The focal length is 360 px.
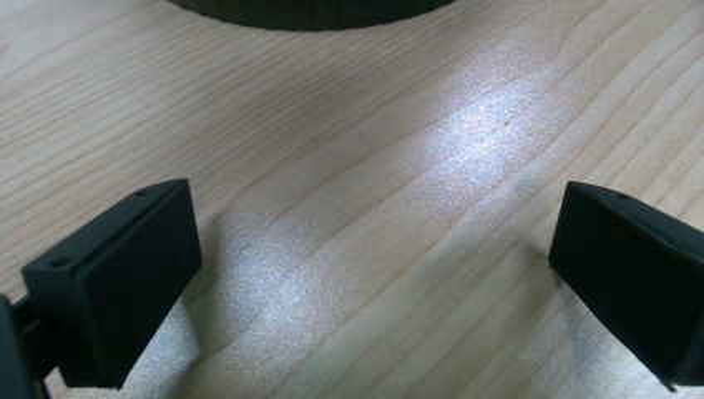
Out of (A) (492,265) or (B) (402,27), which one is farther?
(B) (402,27)

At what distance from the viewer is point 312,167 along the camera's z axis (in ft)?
0.35

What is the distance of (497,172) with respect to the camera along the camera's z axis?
10.7 cm

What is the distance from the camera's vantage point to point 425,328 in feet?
0.29

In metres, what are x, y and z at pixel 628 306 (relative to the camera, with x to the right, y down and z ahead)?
(0.052, 0.020, 0.067)

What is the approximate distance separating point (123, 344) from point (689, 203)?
0.15 m

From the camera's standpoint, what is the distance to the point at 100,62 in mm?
121

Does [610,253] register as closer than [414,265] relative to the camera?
Yes

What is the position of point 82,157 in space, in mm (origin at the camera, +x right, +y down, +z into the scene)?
(-80, -13, 106)

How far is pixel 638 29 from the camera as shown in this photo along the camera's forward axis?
0.13 m

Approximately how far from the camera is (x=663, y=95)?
0.393ft

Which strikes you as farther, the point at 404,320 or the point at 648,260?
the point at 404,320

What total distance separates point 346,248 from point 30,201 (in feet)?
0.29

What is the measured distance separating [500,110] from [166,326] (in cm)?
11.5

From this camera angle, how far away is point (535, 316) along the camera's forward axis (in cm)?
9.1

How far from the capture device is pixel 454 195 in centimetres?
10.4

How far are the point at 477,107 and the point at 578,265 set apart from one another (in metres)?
0.06

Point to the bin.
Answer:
[308,14]
